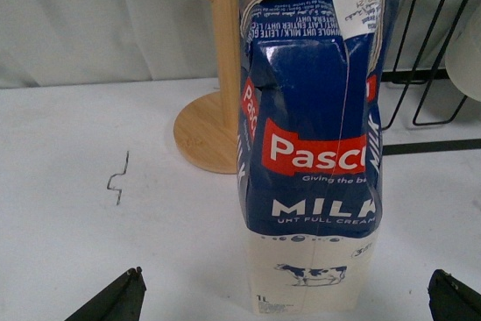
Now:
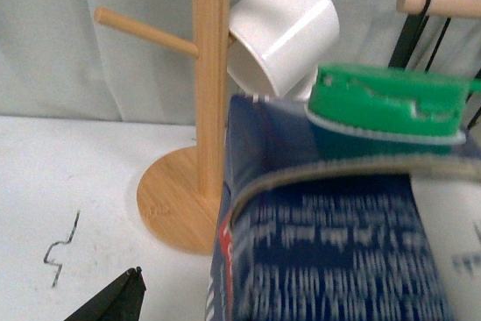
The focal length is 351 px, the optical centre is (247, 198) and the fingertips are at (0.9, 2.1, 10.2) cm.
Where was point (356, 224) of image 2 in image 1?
[299, 9]
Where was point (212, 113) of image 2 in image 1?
[229, 50]
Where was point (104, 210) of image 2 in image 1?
[148, 148]
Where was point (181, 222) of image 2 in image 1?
[213, 149]
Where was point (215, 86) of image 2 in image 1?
[229, 24]
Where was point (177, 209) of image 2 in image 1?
[208, 140]
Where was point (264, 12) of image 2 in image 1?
out of view
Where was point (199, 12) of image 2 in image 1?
out of view
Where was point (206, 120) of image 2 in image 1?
[224, 56]
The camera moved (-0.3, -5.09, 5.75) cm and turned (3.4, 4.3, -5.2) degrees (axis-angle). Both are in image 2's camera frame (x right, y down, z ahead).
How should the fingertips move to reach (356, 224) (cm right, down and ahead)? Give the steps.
Same point in image 1: (299, 9)
Lens distortion: small
Without the rotation = (299, 9) rotated by (-3.4, -4.3, 5.2) degrees = (287, 41)
Disparity in y = 41 - 224 = -183 px
Pixels from centre = 41 - 198 = -157 px
Depth = (focal length · move down - pixels from centre · move ahead) / disparity = (351 · (-5.09) - (-157) · 5.75) / (-183) = (-1786.59 - (-902.75)) / (-183) = -883.84 / (-183) = 4.8 cm
Right of the camera = (x - centre x) · depth / focal length = (356 - 247) · 4.8 / 351 = 1.5 cm
Down from the camera = (y - centre y) · depth / focal length = (224 - 198) · 4.8 / 351 = 0.4 cm
From the fingertips = (right, down, depth) - fingertips = (1.5, 0.4, 4.8) - (0.9, 2.1, 10.2) = (0.6, -1.7, -5.4) cm
Between the fingers? no
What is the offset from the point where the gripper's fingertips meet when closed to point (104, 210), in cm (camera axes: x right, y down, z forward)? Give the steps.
Same point in image 1: (148, 148)
Lens distortion: small
Without the rotation = (148, 148) rotated by (-3.4, -4.3, 5.2) degrees = (124, 158)
Disparity in y = 158 - 210 = -52 px
Pixels from centre = 158 - 198 = -40 px
Depth = (focal length · move down - pixels from centre · move ahead) / disparity = (351 · (-5.09) - (-40) · 5.75) / (-52) = (-1786.59 - (-230)) / (-52) = -1556.59 / (-52) = 29.9 cm
Right of the camera = (x - centre x) · depth / focal length = (104 - 247) · 29.9 / 351 = -12.2 cm
Down from the camera = (y - centre y) · depth / focal length = (210 - 198) · 29.9 / 351 = 1.0 cm
From the fingertips = (right, down, depth) - fingertips = (-12.2, 1.0, 29.9) - (0.9, 2.1, 10.2) = (-13.1, -1.1, 19.7) cm
Between the fingers? no
